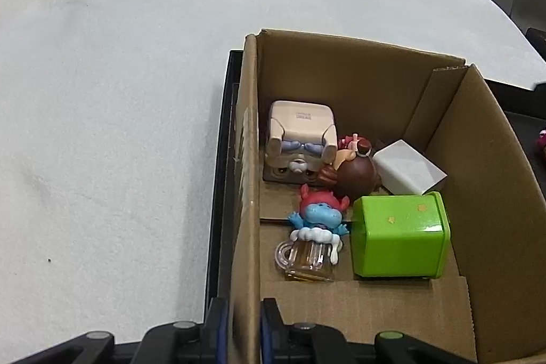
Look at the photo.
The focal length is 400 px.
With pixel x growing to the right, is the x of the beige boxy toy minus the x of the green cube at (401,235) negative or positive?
Negative.
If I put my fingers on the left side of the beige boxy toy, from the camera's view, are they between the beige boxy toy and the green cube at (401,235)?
No.
